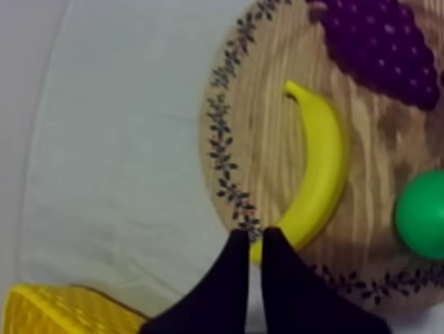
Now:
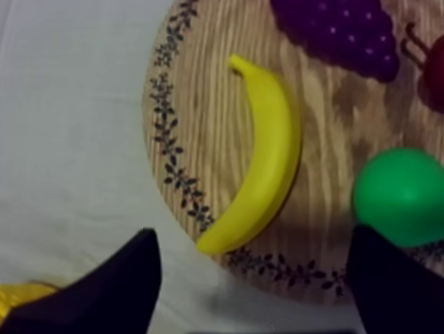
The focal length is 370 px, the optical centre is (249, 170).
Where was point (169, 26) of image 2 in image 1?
[226, 50]
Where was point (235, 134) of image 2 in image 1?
[287, 153]
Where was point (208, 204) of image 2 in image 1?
[258, 217]
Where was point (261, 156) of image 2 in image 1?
[313, 174]
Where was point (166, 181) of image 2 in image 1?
[218, 194]
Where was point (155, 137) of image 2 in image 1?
[210, 153]
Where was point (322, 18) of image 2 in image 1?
[371, 51]
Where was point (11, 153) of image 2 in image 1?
[60, 160]
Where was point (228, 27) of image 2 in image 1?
[282, 53]
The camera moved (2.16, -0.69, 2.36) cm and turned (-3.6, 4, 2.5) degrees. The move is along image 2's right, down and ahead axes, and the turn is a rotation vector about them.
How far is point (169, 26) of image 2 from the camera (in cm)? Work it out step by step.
Match in image 1: (226, 50)
Lens distortion: too large to triangulate
Depth ≈ 31.7 cm
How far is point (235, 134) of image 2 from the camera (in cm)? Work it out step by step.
Match in image 1: (287, 153)
Lens distortion: small
Without the rotation = (287, 153) rotated by (3.6, -4, -2.5) degrees = (260, 129)
Parallax in x = 260 - 235 = 25 px
Pixels from centre = 260 - 249 = 11 px
Depth = (focal length * move right - pixels from centre * move ahead) / parallax = (370 * 2.16 - 11 * 2.36) / 25 = (799.2 - 25.96) / 25 = 773.24 / 25 = 30.9 cm
